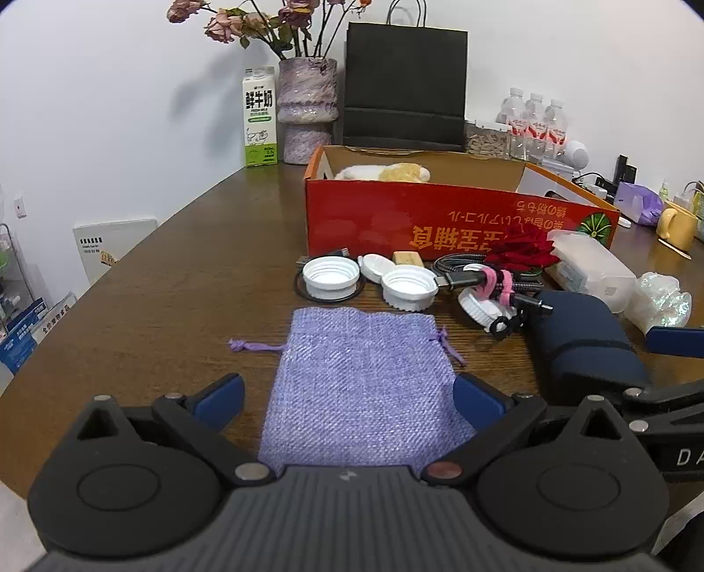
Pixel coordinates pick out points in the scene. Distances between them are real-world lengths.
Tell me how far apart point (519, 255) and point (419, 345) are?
4.29 inches

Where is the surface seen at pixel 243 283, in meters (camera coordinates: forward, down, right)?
(0.254, -0.009, -0.085)

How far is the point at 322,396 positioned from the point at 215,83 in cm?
82.7

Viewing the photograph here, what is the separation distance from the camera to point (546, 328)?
176mm

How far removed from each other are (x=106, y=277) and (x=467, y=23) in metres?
0.86

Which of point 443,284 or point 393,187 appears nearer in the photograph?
point 443,284

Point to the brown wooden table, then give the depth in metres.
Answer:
[154, 282], 0.254 metres

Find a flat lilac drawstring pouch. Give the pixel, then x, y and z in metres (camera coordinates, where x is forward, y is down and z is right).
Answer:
[365, 387], at (0.162, 0.047, 0.008)

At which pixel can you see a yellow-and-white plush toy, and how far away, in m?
(387,173), 0.354 m

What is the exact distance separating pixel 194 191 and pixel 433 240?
77.3 centimetres

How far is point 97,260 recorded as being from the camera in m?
0.93

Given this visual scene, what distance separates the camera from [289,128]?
0.63 m

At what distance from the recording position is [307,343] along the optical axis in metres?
0.18

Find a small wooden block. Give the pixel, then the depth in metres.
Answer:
(407, 258), 0.262 metres

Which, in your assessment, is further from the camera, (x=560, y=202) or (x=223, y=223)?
(x=223, y=223)

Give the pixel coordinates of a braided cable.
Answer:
[443, 263]

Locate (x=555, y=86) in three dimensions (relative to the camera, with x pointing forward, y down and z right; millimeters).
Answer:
(595, -535, 532)

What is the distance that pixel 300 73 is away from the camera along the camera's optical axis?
0.55 meters

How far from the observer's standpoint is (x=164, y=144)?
732 mm

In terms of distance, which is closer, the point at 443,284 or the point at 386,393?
the point at 386,393

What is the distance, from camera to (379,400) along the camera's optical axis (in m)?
0.15

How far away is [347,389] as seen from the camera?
0.16 meters

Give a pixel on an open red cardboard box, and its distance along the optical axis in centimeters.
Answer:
[396, 220], 25.9 centimeters
